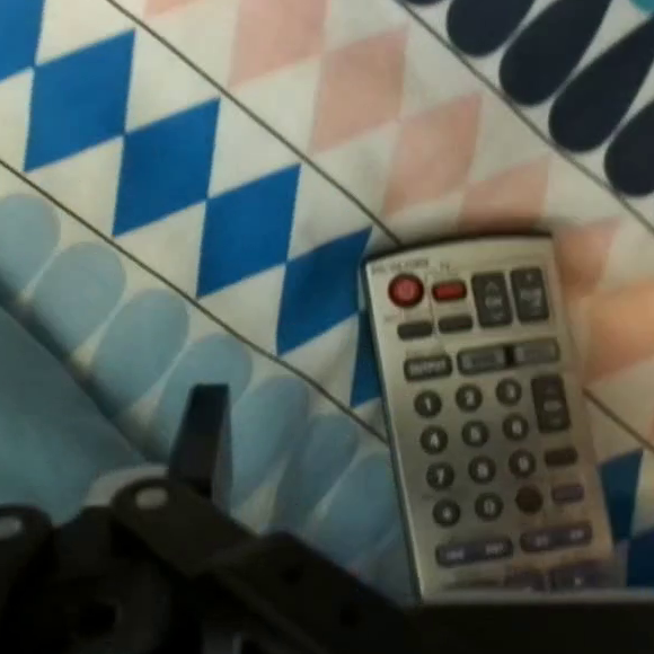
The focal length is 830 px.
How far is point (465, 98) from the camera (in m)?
0.208
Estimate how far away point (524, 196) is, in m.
0.213
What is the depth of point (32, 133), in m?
0.193
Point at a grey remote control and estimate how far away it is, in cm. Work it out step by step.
Location: (476, 422)
Endpoints: (391, 447), (581, 408)
Apparent span = sqrt((581 - 391)^2 + (447 - 408)^2) = 194 px
Real span ≈ 4.9 cm
Depth = focal length * real span / apparent span = 830 * 4.9 / 194 = 21.0 cm
